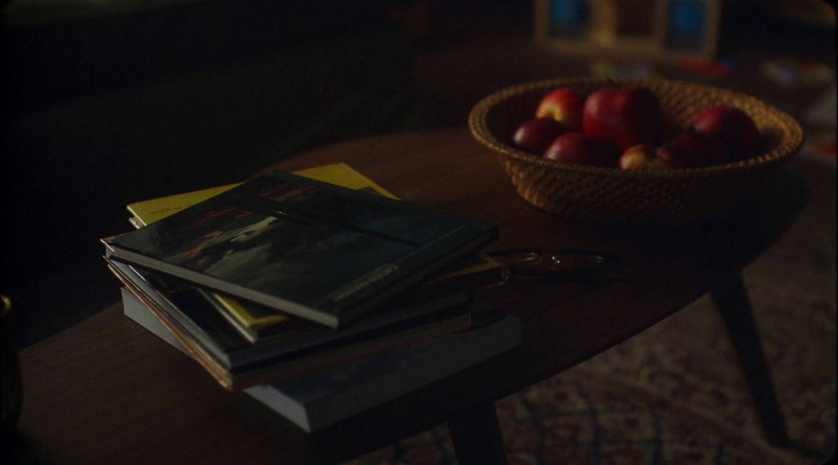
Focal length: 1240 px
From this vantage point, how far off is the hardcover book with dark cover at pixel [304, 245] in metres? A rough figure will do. approx. 1.1 metres
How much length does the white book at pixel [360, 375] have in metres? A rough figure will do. approx. 0.3 metres
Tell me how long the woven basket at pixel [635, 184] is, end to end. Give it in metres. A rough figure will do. approx. 0.3 metres
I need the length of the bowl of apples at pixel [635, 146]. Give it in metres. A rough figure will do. approx. 0.3 metres
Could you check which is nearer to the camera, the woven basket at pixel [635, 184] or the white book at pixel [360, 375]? the white book
